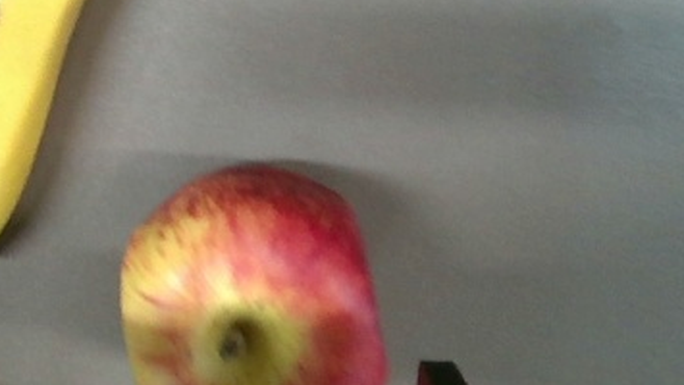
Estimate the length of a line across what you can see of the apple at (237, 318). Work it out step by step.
True span ~ 5.8 cm
Edges: (126, 341), (372, 292)
Span in pixels = sqrt((372 - 126)**2 + (341 - 292)**2) = 251 px
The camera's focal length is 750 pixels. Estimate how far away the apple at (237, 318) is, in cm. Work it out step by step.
Distance from the camera = focal length * true span / span in pixels = 750 * 5.8 / 251 = 17.3 cm
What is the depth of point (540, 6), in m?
0.215
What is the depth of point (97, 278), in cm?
23.9
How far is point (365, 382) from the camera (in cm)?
17.1
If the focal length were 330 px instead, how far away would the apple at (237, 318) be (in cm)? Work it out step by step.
Distance from the camera = focal length * true span / span in pixels = 330 * 5.8 / 251 = 7.6 cm
